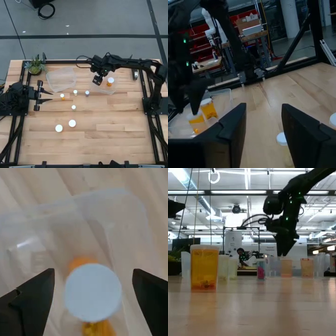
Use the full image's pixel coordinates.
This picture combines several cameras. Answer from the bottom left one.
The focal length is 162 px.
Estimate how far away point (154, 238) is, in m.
0.20
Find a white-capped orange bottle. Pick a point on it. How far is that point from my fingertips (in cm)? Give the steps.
Where the fingertips would meet: pixel (96, 274), depth ≈ 10.9 cm
White-capped orange bottle: pixel (93, 292), depth ≈ 12.3 cm
Ahead = object depth - fingertip depth = 12.3 - 10.9 = 1.4 cm
Right of the fingertips ≈ -0.1 cm
Down from the fingertips ≈ 1.6 cm
Straight-line distance = sqrt(ahead^2 + right^2 + down^2) = sqrt(1.4^2 + (-0.1)^2 + 1.6^2) = 2.1 cm
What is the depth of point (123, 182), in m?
0.19
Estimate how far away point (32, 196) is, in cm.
18.4
